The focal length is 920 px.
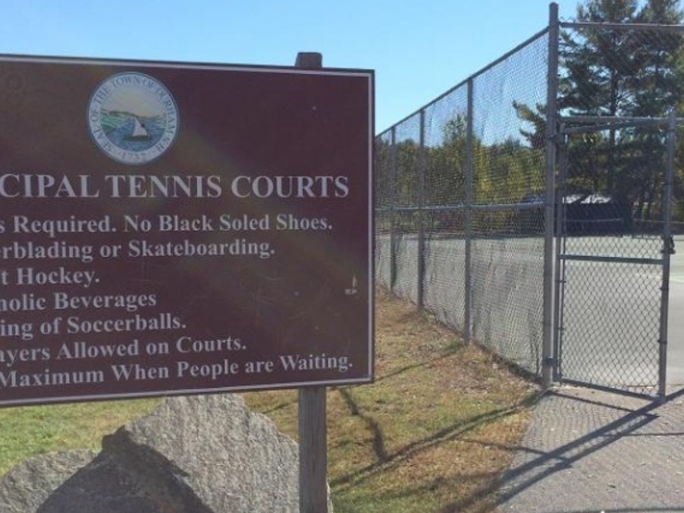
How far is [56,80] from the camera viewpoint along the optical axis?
3356 millimetres

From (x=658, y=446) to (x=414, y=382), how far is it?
2894mm

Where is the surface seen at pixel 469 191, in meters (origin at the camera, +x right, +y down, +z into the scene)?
(1.28, -0.65, 9.34)

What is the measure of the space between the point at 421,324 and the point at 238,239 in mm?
8624

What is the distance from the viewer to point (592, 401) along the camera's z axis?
6.92 m

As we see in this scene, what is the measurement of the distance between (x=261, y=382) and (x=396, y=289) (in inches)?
483

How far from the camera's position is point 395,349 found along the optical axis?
1024 cm

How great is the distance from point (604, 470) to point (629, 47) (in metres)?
5.47

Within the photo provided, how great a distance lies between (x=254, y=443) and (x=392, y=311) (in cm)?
927

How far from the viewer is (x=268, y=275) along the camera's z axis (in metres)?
3.71

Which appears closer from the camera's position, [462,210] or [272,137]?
[272,137]

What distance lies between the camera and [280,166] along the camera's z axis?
370 cm

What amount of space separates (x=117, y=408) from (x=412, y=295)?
7.20 m

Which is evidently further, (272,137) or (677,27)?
(677,27)

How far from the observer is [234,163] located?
362cm

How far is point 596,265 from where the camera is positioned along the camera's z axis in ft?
60.8

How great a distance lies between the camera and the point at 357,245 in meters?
3.85

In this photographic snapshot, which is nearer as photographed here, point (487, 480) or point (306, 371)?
point (306, 371)

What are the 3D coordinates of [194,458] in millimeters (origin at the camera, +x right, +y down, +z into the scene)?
(-706, 964, 4362)

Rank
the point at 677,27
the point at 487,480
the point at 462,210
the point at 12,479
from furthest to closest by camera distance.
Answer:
the point at 462,210 → the point at 677,27 → the point at 487,480 → the point at 12,479

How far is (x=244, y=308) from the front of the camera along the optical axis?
3.68 meters

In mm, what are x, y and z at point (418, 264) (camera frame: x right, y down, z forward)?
(1069, 119, 12977)

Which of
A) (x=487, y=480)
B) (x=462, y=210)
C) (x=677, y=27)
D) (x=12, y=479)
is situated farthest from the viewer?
(x=462, y=210)
